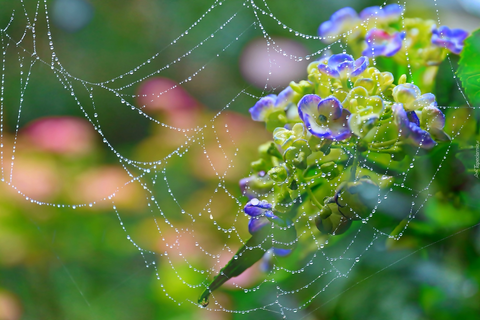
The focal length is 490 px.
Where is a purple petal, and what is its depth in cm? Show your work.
Location: (382, 13)
Edge pixels: (360, 15), (401, 11)
Span in pixels = sqrt((401 - 360)^2 + (15 - 11)^2) = 41 px
Actual span: about 1.8 cm
Depth = focal length * actual span / span in pixels = 490 * 1.8 / 41 = 21.5 cm
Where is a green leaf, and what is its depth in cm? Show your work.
Location: (251, 255)
Edge pixels: (198, 299), (293, 226)
Span in pixels = sqrt((293 - 198)^2 + (299 - 226)^2) = 120 px
Actual span: about 4.3 cm
Depth = focal length * actual span / span in pixels = 490 * 4.3 / 120 = 17.6 cm
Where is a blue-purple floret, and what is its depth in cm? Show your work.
Location: (324, 117)
Edge pixels: (300, 100), (350, 135)
Span in pixels = sqrt((350 - 300)^2 + (135 - 100)^2) = 61 px
Actual span: about 2.0 cm
Depth = focal length * actual span / span in pixels = 490 * 2.0 / 61 = 16.1 cm
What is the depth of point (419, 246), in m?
0.188
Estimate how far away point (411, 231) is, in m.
0.188
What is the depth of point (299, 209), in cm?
18.3
